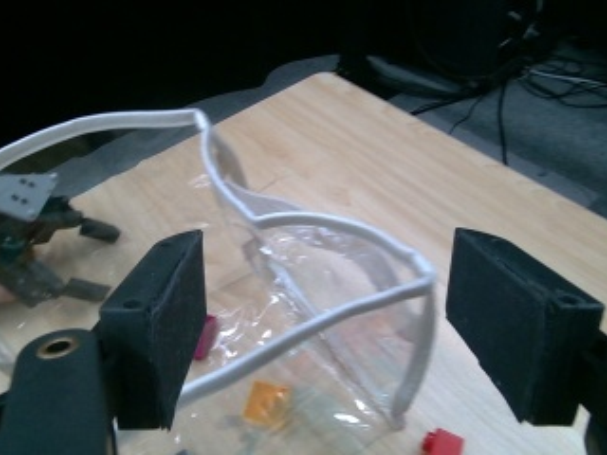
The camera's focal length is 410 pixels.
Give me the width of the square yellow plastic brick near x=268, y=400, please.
approximately 3.1 cm

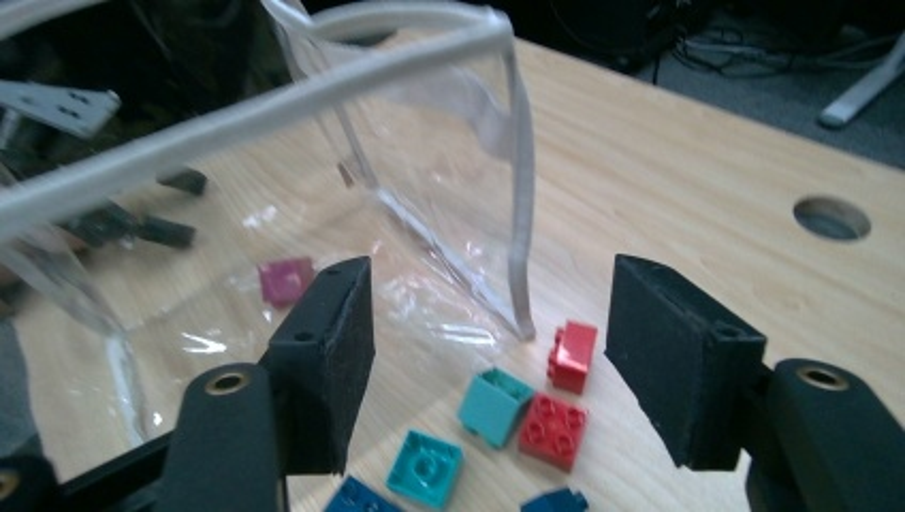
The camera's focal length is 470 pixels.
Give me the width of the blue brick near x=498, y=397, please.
approximately 3.1 cm

